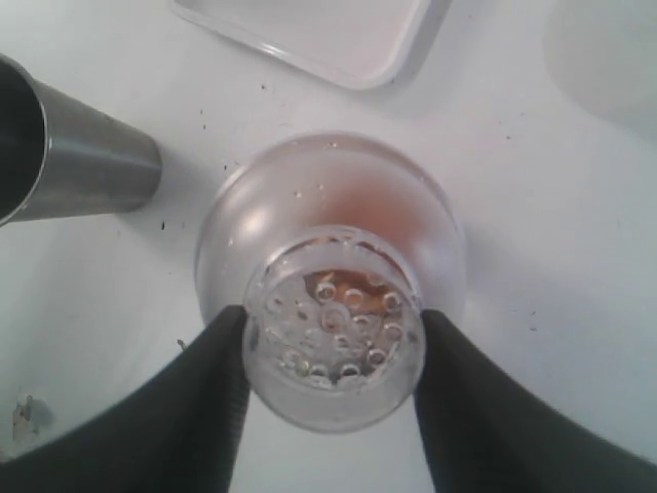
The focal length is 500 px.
How far off is the surface at (559, 36) from whoever took this picture in millimeters?
304 millimeters.

How far off is the surface at (630, 225) from whoever took this picture in millimeters?
294 millimeters.

How far off is the surface at (617, 134) from whoever took this picture in millimeters?
296 millimeters.

How far off is the surface at (468, 276) from whoever took this picture in millimeters?
312 millimeters.

